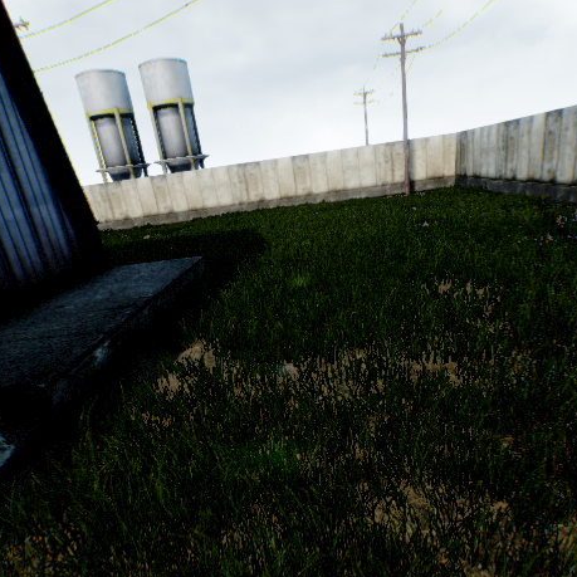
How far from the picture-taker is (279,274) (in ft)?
35.9

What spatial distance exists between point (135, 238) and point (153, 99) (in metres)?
16.4

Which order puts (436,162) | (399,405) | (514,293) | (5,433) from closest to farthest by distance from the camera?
(399,405) → (5,433) → (514,293) → (436,162)

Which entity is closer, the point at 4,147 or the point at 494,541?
the point at 494,541

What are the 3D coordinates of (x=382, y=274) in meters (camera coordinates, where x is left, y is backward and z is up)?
(-2.27, -9.73, 0.30)

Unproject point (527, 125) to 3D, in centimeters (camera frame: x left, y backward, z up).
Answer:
(-1133, -1963, 767)

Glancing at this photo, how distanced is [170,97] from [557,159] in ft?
98.7

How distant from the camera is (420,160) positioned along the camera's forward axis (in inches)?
1190

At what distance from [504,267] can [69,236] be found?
38.3 ft

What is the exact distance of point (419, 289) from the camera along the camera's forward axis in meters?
8.03

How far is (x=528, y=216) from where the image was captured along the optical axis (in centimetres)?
1334

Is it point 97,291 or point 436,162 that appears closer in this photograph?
point 97,291

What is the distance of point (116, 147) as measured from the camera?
3747cm

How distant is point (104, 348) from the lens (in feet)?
22.8

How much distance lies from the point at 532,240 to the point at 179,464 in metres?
11.2

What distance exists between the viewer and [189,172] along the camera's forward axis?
31577 millimetres

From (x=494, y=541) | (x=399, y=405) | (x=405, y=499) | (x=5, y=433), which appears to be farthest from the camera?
(x=5, y=433)

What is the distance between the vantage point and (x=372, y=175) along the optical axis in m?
30.7

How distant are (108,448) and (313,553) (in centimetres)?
266

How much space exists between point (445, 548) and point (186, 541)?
2.12 metres

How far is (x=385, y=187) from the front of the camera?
30.9 m

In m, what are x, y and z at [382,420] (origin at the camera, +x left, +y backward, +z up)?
(-1.03, -4.30, -1.46)
